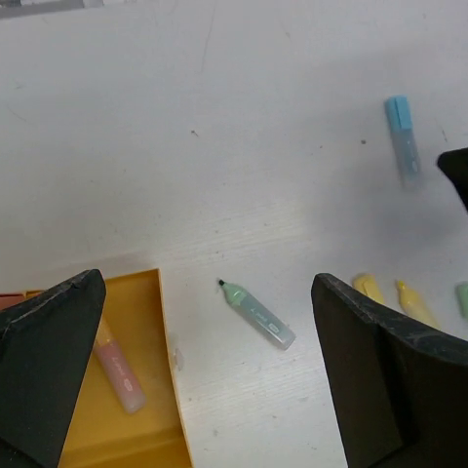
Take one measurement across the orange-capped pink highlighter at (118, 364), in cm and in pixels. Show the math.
True size ≈ 2.3 cm
Opposite edges: (105, 371), (126, 360)
Size in pixels = √((126 - 105)² + (371 - 360)²) = 24 px
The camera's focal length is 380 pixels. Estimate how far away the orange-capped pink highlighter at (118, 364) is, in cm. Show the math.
Distance = focal length × true size / size in pixels = 380 × 2.3 / 24 = 36.4 cm
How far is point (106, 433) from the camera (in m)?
0.389
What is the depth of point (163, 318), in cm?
40.5
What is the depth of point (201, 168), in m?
0.434
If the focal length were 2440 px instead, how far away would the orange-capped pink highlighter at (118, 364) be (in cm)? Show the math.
Distance = focal length × true size / size in pixels = 2440 × 2.3 / 24 = 233.8 cm
